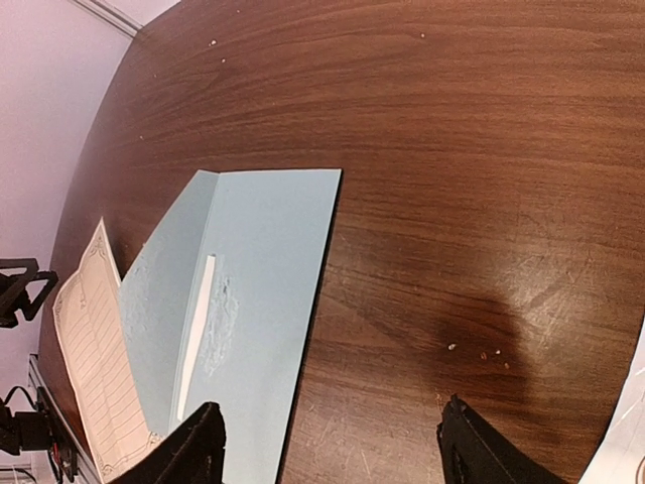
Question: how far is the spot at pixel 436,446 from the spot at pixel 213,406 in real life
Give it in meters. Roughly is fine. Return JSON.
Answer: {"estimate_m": 0.11}

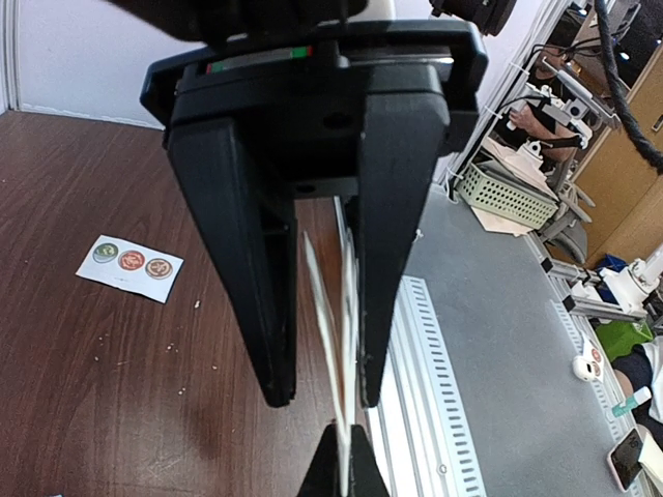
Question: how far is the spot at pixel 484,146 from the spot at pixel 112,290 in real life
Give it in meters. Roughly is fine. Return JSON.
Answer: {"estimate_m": 0.74}

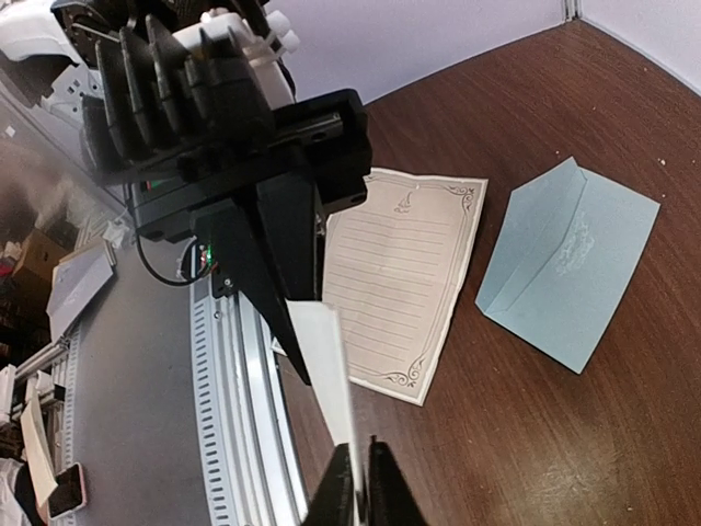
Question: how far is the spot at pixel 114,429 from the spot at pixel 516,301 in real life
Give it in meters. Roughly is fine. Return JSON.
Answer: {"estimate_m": 0.58}

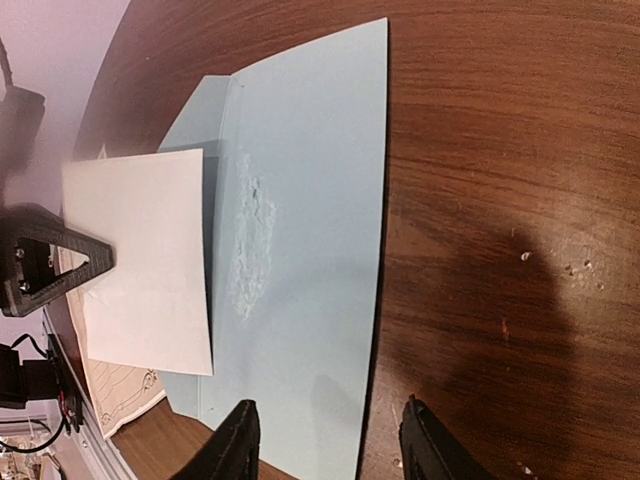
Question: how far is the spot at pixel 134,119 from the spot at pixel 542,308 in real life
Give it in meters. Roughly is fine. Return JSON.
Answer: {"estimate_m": 0.36}

